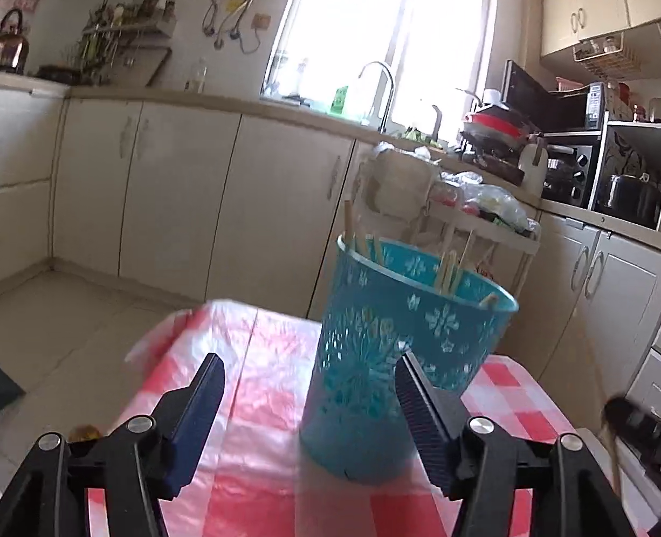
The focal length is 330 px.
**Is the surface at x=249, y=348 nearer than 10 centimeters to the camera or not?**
no

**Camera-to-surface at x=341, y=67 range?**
146.8 centimeters

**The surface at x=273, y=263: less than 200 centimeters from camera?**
yes

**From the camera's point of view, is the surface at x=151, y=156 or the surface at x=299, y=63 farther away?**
the surface at x=299, y=63

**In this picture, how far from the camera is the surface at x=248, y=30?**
129.2 centimeters

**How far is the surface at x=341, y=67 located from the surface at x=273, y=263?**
109.8 centimeters

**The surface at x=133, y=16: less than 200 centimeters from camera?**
yes

